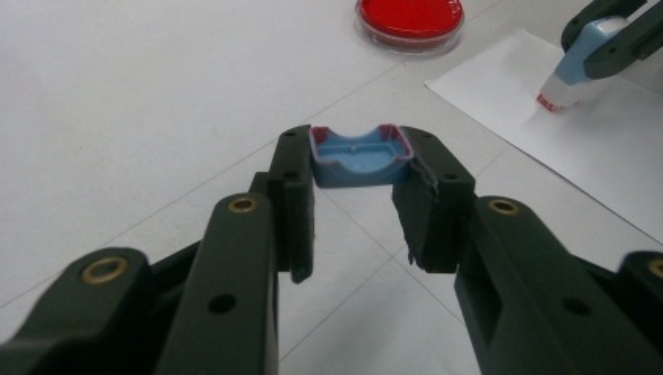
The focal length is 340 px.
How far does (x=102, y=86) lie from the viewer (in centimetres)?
21.6

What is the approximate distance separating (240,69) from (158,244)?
0.426 feet

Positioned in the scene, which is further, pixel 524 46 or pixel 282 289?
pixel 524 46

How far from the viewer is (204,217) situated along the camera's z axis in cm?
16.4

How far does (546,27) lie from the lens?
0.262 meters

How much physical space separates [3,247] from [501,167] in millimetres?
245

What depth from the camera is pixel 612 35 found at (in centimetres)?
17.1

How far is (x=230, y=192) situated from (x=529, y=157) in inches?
6.45

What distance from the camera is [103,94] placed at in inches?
8.37

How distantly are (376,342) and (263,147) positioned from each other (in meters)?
0.115

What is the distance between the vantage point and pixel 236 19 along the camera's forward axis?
264mm

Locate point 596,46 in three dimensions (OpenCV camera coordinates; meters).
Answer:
(0.138, -0.074, 0.176)

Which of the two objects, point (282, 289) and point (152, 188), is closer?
point (282, 289)

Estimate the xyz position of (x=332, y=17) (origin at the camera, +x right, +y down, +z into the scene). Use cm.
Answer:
(0.0, -13.4, 26.6)

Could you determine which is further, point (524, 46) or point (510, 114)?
point (524, 46)

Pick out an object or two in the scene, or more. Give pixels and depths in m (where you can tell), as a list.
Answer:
- paper [594,157]: 0.189 m
- small blue cap [360,155]

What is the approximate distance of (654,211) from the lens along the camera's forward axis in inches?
6.64

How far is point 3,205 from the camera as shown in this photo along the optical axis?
0.543ft
